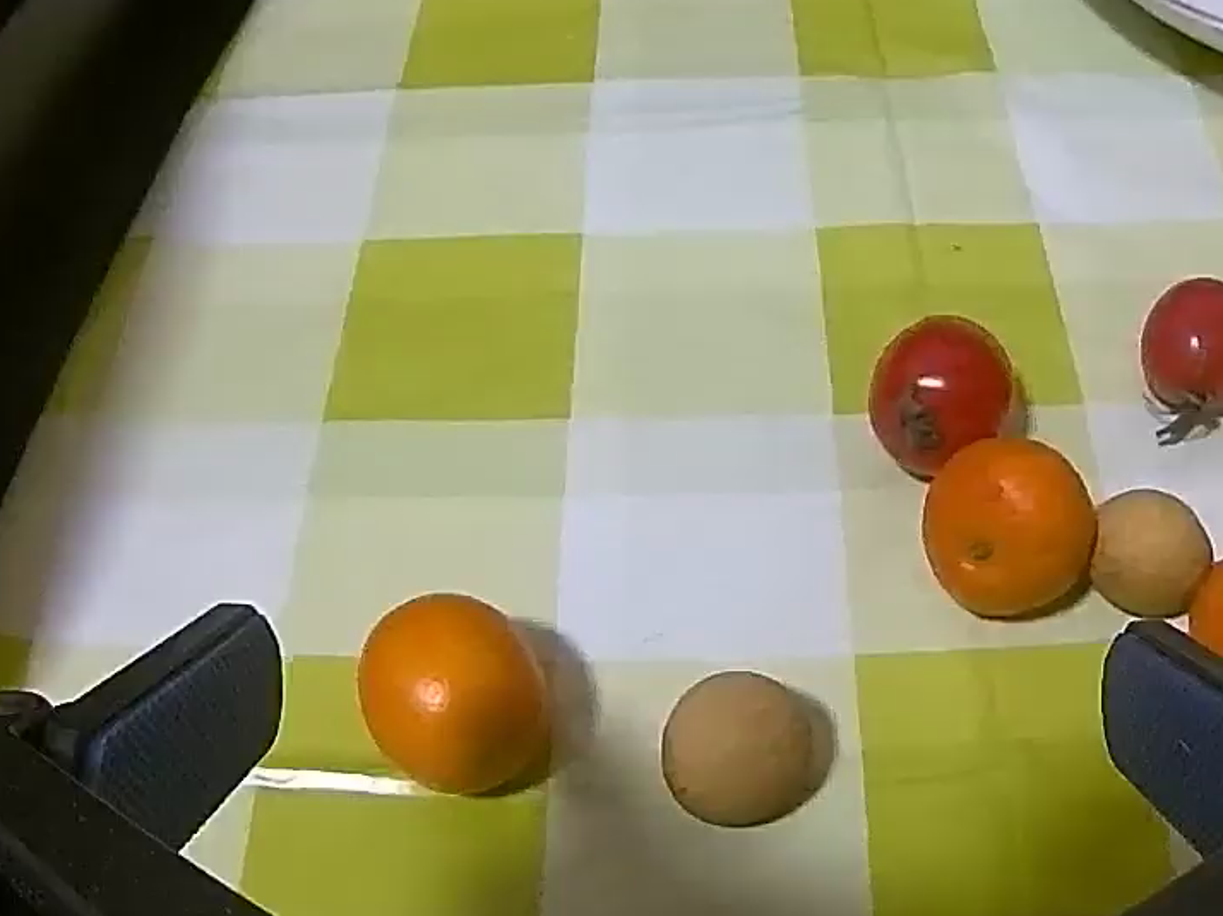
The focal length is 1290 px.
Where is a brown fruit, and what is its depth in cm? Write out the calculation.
Position in the image: (740, 747)
Edge pixels: (713, 826), (777, 680)
Size in pixels = sqrt((777 - 713)**2 + (826 - 680)**2) = 159 px
Actual size ~ 2.8 cm
Depth = focal length * actual size / size in pixels = 1290 * 2.8 / 159 = 22.7 cm
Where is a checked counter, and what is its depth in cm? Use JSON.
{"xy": [706, 139], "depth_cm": 33.4}
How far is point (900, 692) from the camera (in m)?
0.23
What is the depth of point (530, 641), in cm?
24.3
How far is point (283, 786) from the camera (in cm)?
22.1
